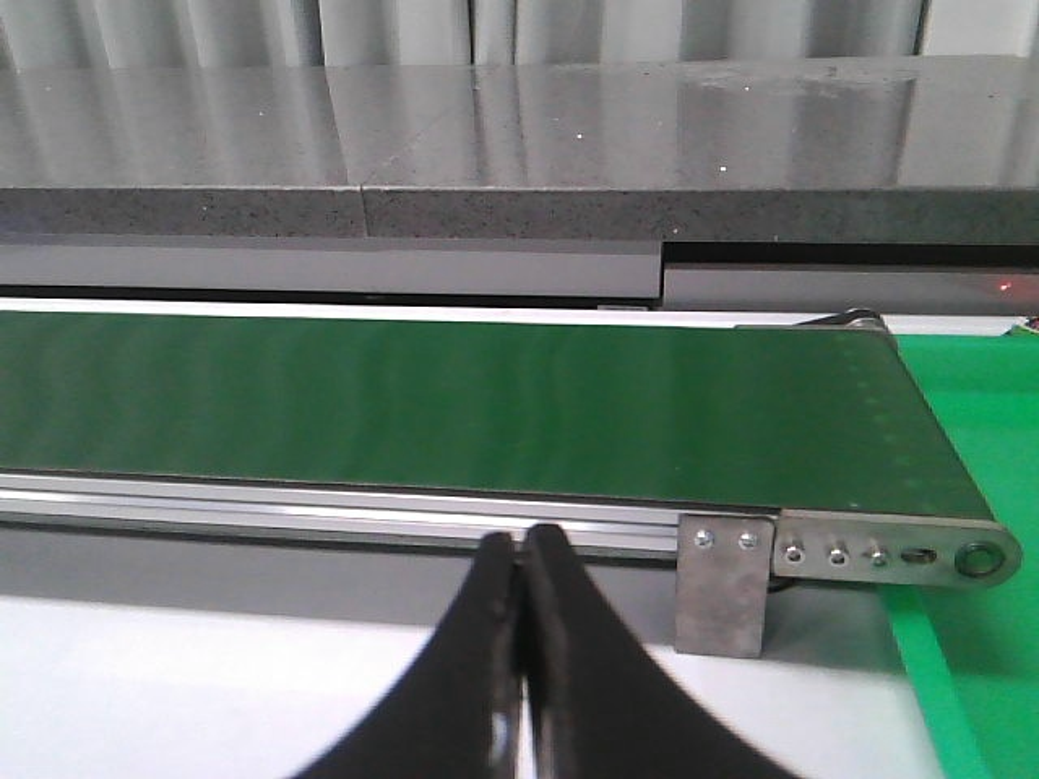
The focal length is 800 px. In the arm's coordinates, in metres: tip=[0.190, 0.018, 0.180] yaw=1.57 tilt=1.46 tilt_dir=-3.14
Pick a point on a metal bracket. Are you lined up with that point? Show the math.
Metal bracket: pixel (724, 583)
Going straight down, the gripper lands: below the picture
Offset right in the picture ~ 0.072 m
Offset up in the picture ~ 0.142 m
Picture right, in the arm's axes = (cos(yaw), sin(yaw)) = (cos(1.57), sin(1.57)) = (0.001, 1.000)
Picture up, in the arm's axes = (-sin(yaw), cos(yaw)) = (-1.000, 0.001)
Move = offset right * picture right + offset up * picture up = 0.072 * (0.001, 1.000) + 0.142 * (-1.000, 0.001) = (-0.142, 0.072) m
New position = tip + move = (0.190, 0.018) + (-0.142, 0.072) = (0.048, 0.090) m
Length of the move = sqrt((-0.142)**2 + 0.072**2) = 0.159 m
Lined up (within 0.02 m)? 0.159 >= 0.02, so no
